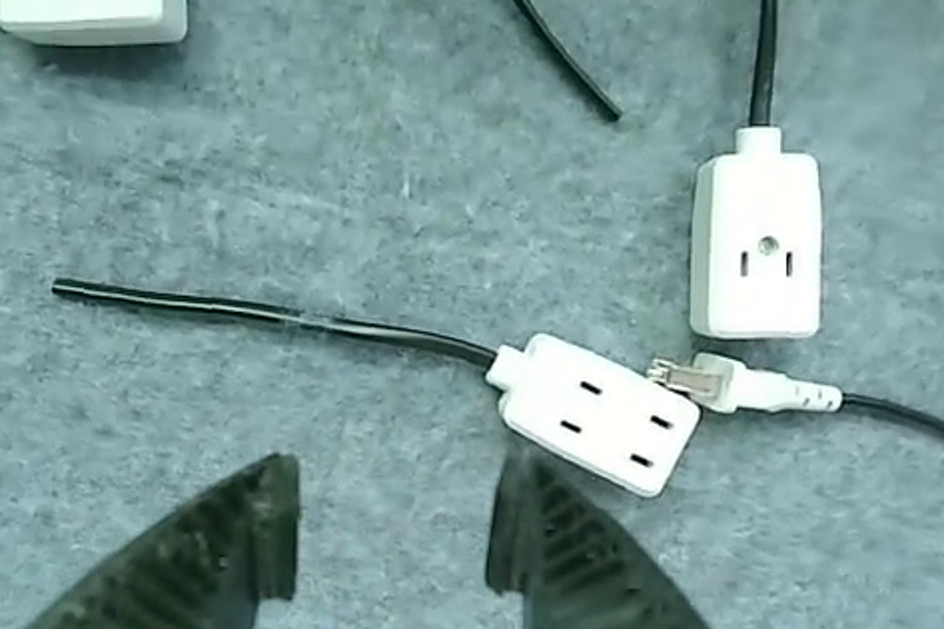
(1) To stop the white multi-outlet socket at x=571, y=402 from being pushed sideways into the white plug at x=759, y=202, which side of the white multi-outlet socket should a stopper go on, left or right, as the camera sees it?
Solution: right
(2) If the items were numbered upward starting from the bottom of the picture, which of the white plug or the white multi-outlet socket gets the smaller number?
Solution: the white multi-outlet socket
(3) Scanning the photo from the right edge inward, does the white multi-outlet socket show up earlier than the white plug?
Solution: no
